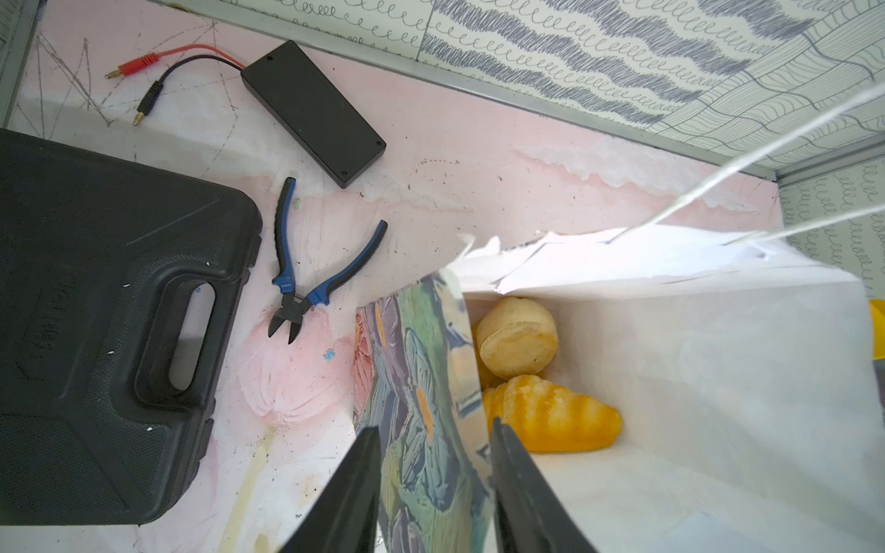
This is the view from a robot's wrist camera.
Q: What is the depth gap between the gripper fingertips and the bread at pixel [516, 339], along the approach direction only?
A: 16.0 cm.
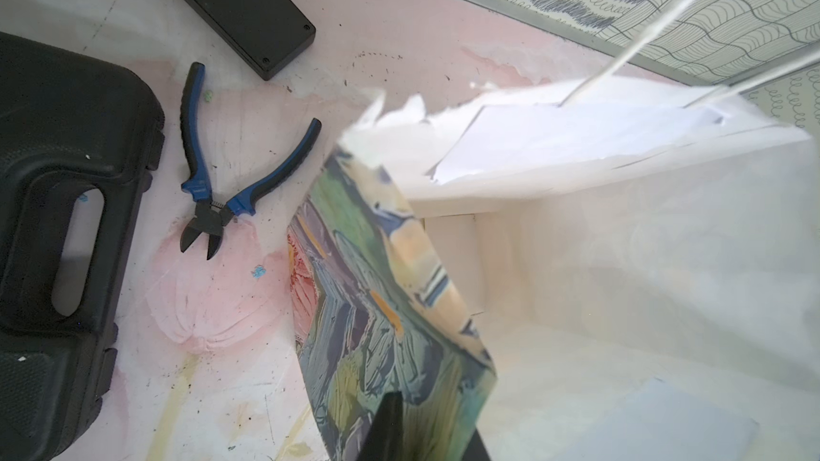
Q: What is the depth gap between the gripper fingertips and the black case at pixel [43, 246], along the approach direction only?
A: 11.7 cm.
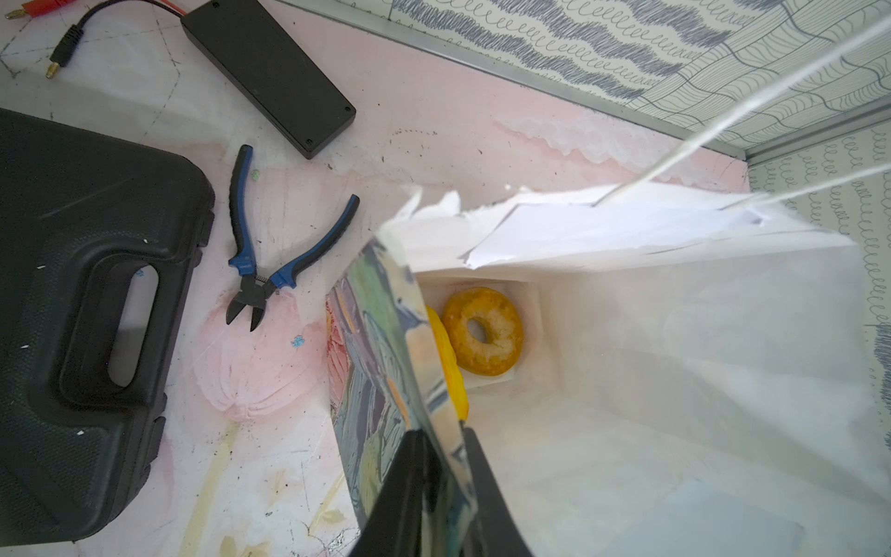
Q: What is the depth gap between the gripper fingertips and the black case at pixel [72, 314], along the approach direction only?
A: 9.8 cm.
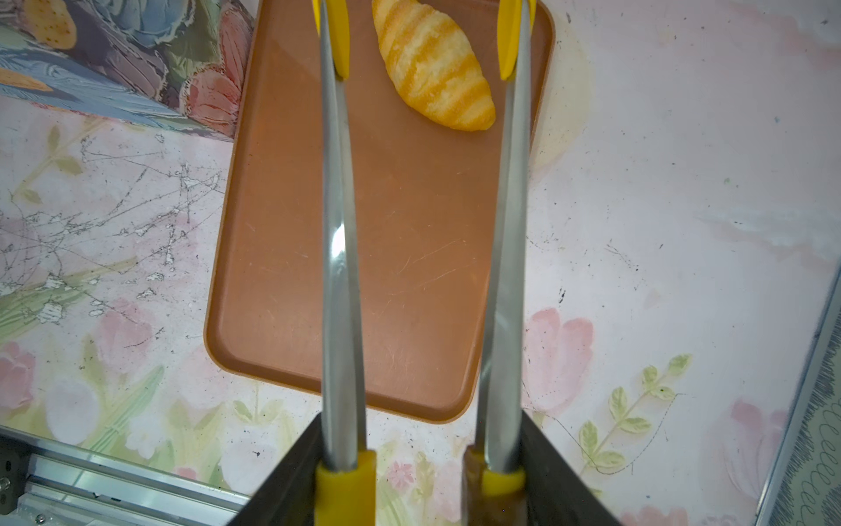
Q: What is the depth gap between the gripper fingertips and the striped croissant-like loaf, along the approach direction only?
A: 21.0 cm.
